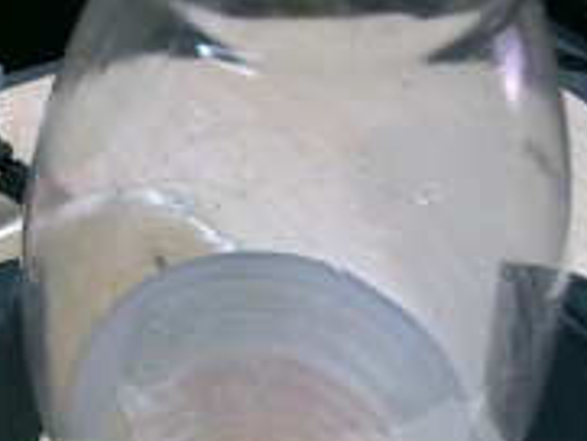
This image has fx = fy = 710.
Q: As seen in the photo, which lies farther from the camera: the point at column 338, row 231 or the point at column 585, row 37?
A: The point at column 585, row 37, by depth.
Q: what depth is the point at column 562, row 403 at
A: Around 8.7 centimeters.
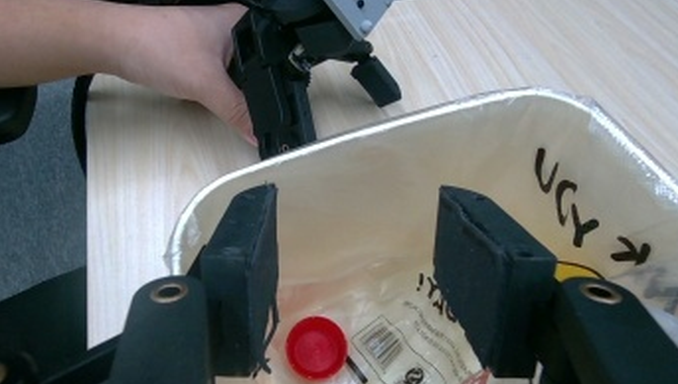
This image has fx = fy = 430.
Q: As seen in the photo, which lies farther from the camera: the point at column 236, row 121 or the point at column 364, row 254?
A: The point at column 236, row 121, by depth.
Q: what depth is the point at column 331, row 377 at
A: Around 22.5 centimeters.
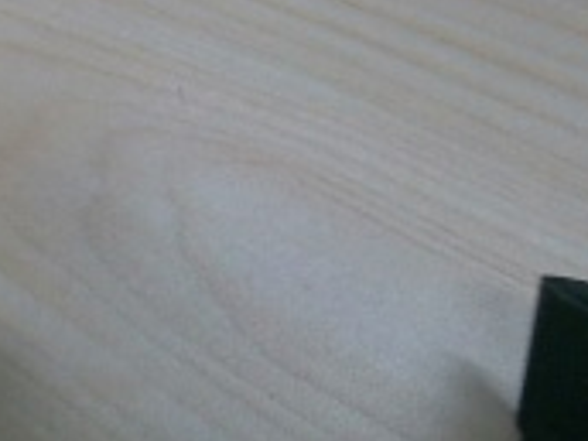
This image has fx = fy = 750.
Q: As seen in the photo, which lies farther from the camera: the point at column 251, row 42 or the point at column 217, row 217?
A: The point at column 251, row 42, by depth.
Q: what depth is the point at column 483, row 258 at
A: Around 12.1 centimeters.
